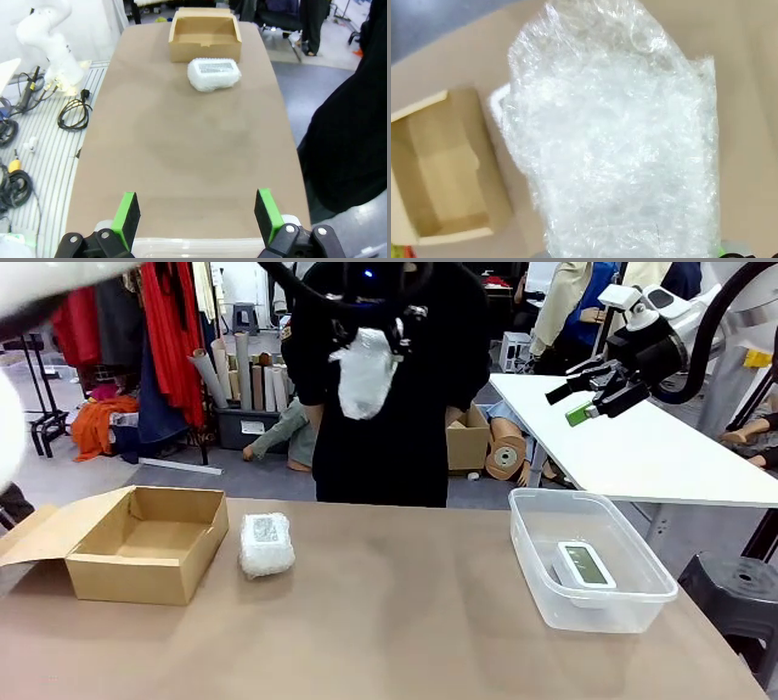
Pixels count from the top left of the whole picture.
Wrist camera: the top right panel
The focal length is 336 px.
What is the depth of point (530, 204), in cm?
57.6
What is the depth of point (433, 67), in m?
0.559
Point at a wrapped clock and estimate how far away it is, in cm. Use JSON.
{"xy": [616, 153], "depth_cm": 8.9}
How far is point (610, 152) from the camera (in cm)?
8.9
